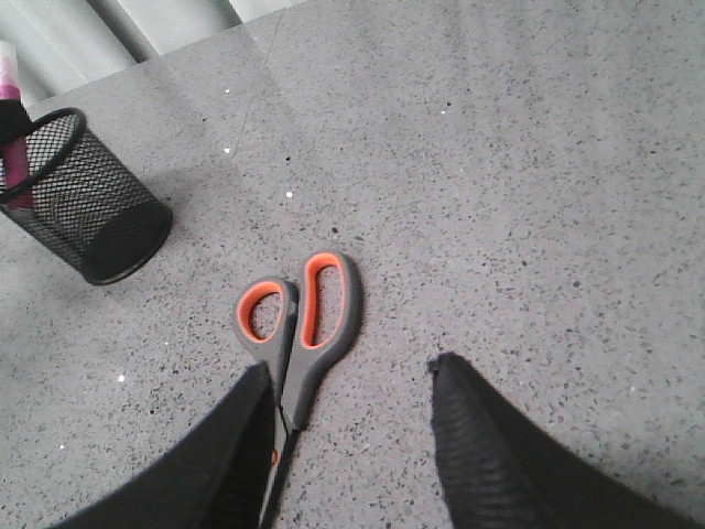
To guide a person at the camera from the scissors located at [297, 360] to the magenta pen located at [13, 153], do I say go right or left?
left
After trading the spots of the scissors located at [297, 360] and the magenta pen located at [13, 153], which way would the magenta pen located at [13, 153] have moved in the picture, left or right?
right
